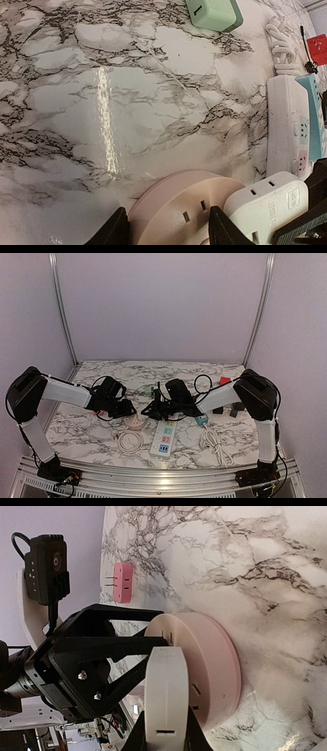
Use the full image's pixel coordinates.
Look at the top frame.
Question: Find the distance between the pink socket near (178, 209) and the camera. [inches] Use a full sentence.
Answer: In camera coordinates, the pink socket near (178, 209) has a depth of 3.4 in.

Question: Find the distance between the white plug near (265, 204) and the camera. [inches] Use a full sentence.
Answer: In camera coordinates, the white plug near (265, 204) has a depth of 3.1 in.

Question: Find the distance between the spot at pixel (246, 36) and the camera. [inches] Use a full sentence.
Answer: In camera coordinates, the spot at pixel (246, 36) has a depth of 6.7 in.

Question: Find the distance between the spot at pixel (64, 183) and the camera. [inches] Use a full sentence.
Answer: In camera coordinates, the spot at pixel (64, 183) has a depth of 3.4 in.

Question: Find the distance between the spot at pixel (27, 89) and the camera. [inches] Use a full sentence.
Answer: In camera coordinates, the spot at pixel (27, 89) has a depth of 3.1 in.

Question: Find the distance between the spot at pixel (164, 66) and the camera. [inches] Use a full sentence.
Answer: In camera coordinates, the spot at pixel (164, 66) has a depth of 4.7 in.

